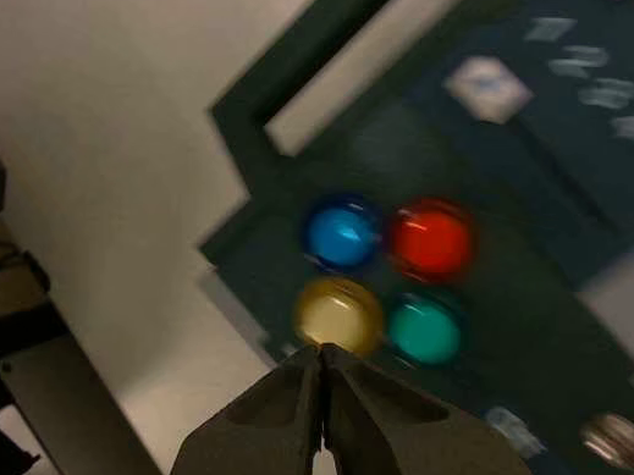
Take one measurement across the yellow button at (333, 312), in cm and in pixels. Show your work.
True size ≈ 3.4 cm
Opposite edges: (297, 303), (382, 324)
Size in pixels = √((382 - 297)² + (324 - 303)²) = 88 px
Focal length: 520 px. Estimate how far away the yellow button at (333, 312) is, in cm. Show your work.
Distance = focal length × true size / size in pixels = 520 × 3.4 / 88 = 20.1 cm
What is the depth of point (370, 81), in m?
0.193
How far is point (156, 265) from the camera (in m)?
0.320
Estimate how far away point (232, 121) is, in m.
0.206
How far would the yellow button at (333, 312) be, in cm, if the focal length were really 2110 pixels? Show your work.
Distance = focal length × true size / size in pixels = 2110 × 3.4 / 88 = 81.5 cm
